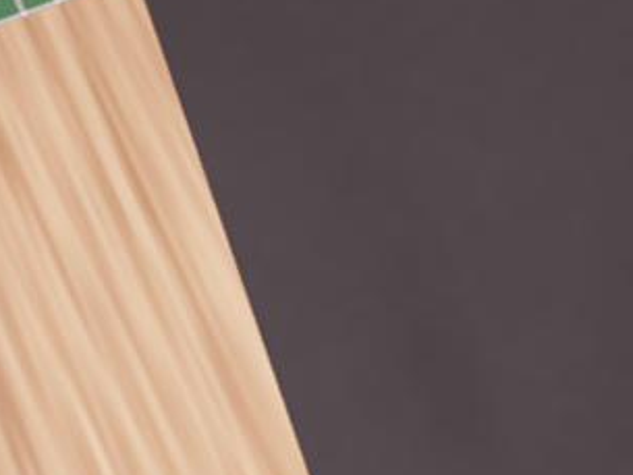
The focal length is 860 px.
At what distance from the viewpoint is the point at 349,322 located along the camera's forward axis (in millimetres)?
146

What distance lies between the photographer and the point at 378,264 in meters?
0.150

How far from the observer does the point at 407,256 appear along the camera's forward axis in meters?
0.151

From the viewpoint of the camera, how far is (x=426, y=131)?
160mm

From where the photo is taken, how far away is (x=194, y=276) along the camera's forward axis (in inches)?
5.79

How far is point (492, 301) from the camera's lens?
5.86 inches

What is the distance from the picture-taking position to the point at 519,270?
0.151 m

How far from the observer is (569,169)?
160mm

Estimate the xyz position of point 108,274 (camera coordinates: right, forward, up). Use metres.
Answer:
(-0.035, 0.146, -0.006)

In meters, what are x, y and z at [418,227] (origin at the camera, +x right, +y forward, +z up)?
(0.018, 0.153, 0.002)

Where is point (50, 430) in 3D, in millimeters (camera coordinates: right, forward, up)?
(-43, 135, -31)

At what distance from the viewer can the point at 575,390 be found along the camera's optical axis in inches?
5.66
